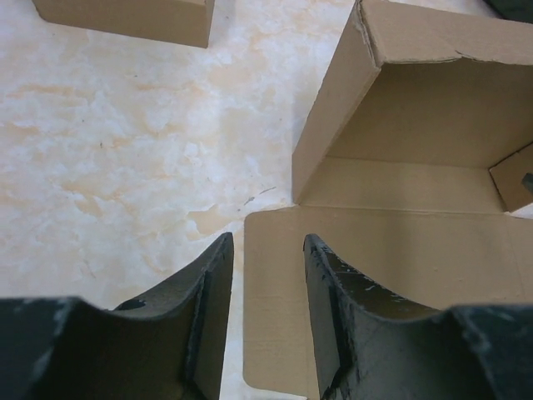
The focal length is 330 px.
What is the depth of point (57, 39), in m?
0.360
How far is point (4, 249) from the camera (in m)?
0.282
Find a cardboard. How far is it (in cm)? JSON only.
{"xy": [175, 21], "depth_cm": 35.5}
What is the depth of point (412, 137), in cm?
33.6
